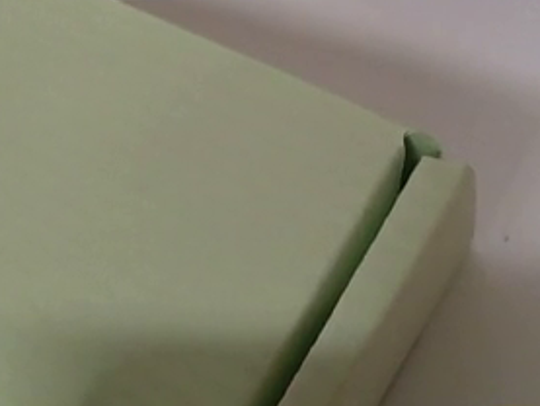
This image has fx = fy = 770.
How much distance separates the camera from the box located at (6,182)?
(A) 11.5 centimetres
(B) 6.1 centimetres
A
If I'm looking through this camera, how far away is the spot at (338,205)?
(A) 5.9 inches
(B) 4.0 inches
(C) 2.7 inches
B
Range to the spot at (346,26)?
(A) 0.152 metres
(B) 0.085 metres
A
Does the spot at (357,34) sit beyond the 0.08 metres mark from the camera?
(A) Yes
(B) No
A
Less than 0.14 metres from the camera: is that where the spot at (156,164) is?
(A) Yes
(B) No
A
